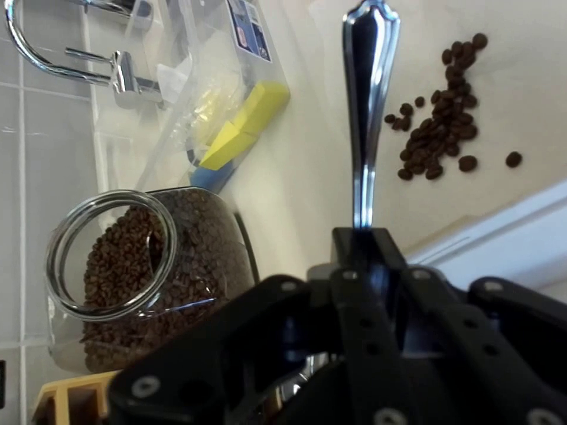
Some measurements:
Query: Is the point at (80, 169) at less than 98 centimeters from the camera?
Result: yep
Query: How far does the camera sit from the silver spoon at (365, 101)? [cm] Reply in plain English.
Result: The distance between the lens and the silver spoon at (365, 101) is 14.8 centimeters.
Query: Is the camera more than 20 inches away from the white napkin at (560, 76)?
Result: nope
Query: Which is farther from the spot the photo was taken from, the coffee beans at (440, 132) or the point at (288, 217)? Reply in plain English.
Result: Between the coffee beans at (440, 132) and the point at (288, 217), the one lying at greater depth is the point at (288, 217).
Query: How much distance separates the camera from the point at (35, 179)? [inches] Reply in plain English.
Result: Along the camera's viewing axis, the point at (35, 179) is 24.7 inches out.
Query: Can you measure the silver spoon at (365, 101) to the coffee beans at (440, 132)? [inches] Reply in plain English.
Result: A string stretched from the silver spoon at (365, 101) to the coffee beans at (440, 132) would measure 6.3 inches.
